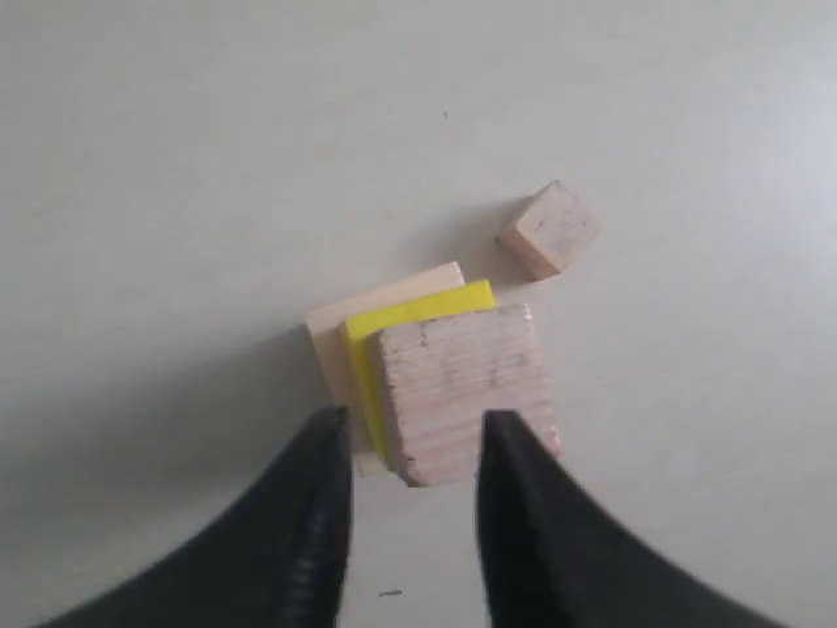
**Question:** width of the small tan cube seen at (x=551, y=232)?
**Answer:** 5 cm

